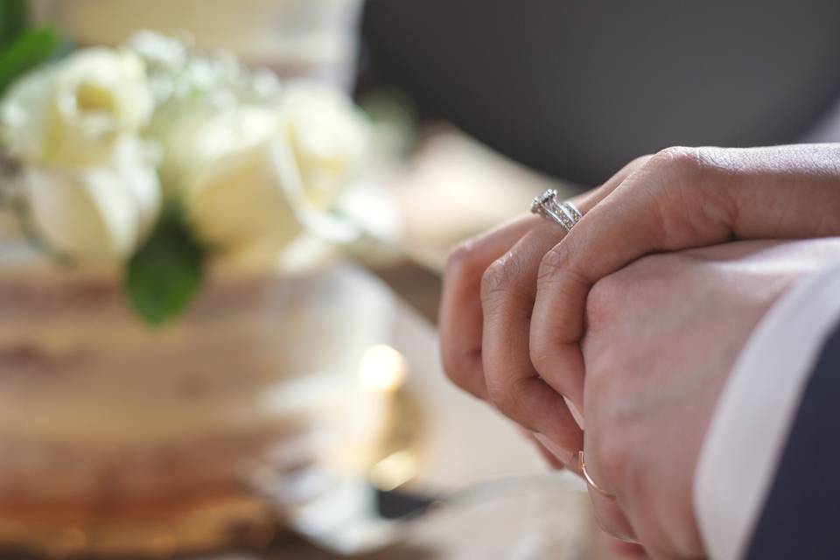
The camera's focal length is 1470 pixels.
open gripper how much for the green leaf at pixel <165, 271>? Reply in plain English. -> Probably around 1 inch.
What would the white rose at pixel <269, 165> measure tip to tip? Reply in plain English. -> I'd guess 3 inches.
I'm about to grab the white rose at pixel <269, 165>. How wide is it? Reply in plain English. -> About 2 inches.
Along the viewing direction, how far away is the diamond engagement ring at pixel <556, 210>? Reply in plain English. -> About 17 inches.
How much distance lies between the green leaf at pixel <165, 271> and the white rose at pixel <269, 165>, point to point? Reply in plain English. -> It's about 2 inches.
